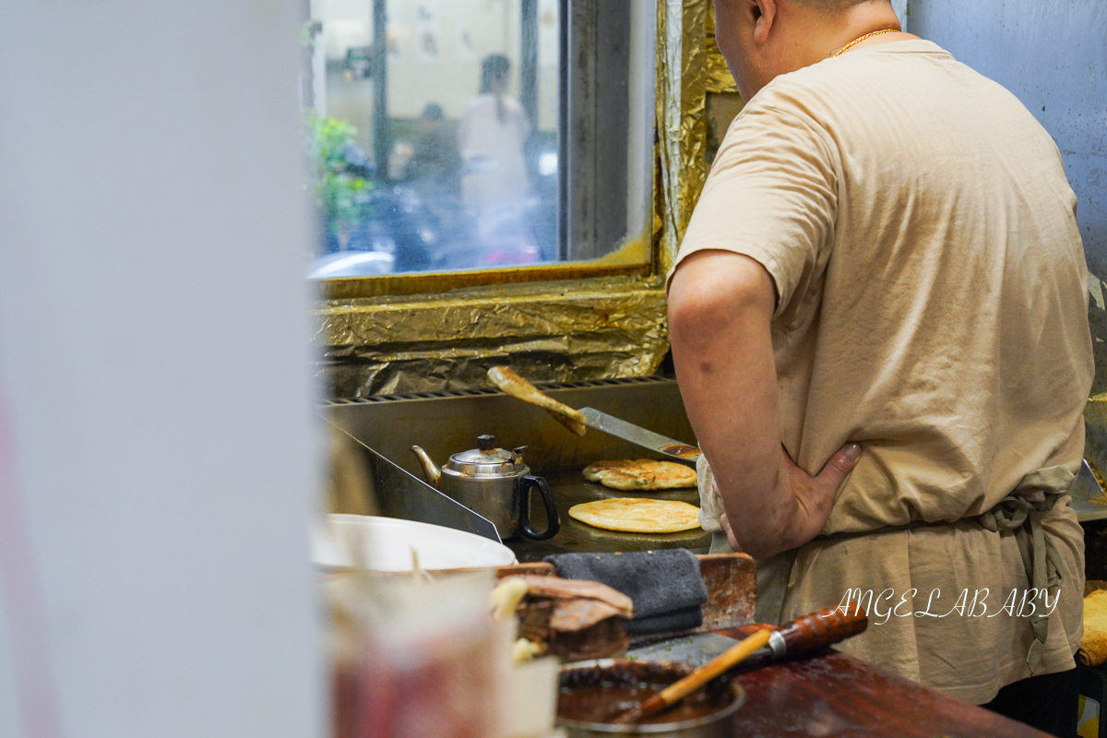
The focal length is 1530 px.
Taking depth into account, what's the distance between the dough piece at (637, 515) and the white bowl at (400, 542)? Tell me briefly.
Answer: From the dough piece at (637, 515) to the white bowl at (400, 542) it is 71 cm.
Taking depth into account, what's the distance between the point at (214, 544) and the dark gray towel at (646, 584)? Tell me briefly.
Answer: From the point at (214, 544) to the dark gray towel at (646, 584) it is 66 cm.
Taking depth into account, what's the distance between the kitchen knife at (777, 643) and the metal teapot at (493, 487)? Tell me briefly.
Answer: From the kitchen knife at (777, 643) to the metal teapot at (493, 487) it is 81 cm.
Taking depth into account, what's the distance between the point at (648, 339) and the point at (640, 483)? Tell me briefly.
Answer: From the point at (648, 339) to the point at (640, 483) it is 47 cm.
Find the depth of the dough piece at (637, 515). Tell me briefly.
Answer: The z-distance from the camera to the dough piece at (637, 515) is 232 cm.
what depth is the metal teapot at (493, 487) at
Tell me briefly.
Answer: The metal teapot at (493, 487) is at a depth of 219 cm.
